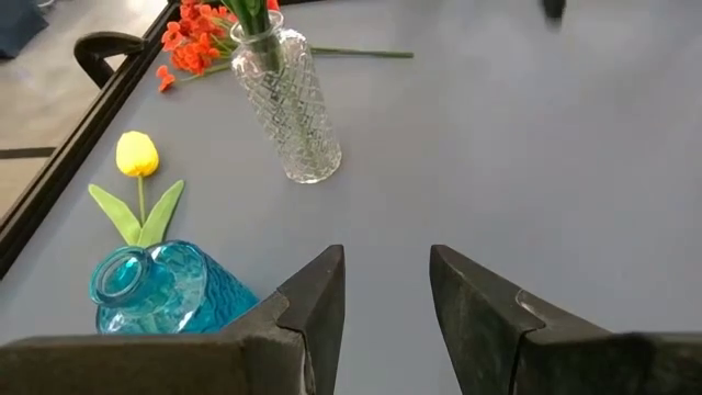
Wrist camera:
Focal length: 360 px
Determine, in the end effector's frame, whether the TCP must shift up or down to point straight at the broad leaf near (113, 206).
Shift down.
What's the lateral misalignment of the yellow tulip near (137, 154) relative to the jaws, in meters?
Maybe 0.220 m left.
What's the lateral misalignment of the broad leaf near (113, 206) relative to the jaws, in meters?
Maybe 0.230 m left.
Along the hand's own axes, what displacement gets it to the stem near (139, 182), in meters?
Move 0.219 m left, 0.045 m down and 0.229 m forward.
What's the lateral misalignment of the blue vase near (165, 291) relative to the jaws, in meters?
Maybe 0.104 m left.
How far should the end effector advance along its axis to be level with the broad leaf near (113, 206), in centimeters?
Around 20.1 cm to go.
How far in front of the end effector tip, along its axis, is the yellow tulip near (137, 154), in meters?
Still 0.237 m.
